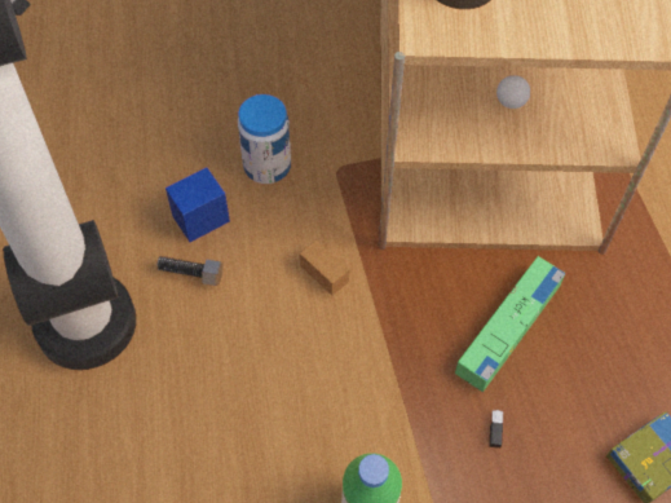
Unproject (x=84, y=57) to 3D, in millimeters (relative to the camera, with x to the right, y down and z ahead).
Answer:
(-381, -294, 1443)

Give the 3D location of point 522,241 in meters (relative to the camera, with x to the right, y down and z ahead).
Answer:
(0.249, -0.014, 1.268)

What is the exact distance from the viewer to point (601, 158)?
3.650 feet

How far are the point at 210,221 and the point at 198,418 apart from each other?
0.862 feet

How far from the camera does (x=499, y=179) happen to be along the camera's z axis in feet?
4.324

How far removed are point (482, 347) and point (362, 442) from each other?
7.28 inches

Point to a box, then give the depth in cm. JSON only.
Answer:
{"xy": [198, 204], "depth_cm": 122.6}

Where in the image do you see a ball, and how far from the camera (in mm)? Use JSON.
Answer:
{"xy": [513, 92], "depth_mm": 1117}

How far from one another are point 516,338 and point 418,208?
23.0cm

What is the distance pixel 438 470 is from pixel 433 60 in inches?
18.89

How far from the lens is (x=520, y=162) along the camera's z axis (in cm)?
110.9

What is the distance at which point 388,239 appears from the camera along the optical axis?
49.91 inches

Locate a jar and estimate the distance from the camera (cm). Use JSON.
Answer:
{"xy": [264, 139], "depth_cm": 123.7}

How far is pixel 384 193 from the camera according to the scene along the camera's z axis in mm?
1159

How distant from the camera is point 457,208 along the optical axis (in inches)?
50.90

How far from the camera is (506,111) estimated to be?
1.146m

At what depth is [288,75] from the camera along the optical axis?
1428mm
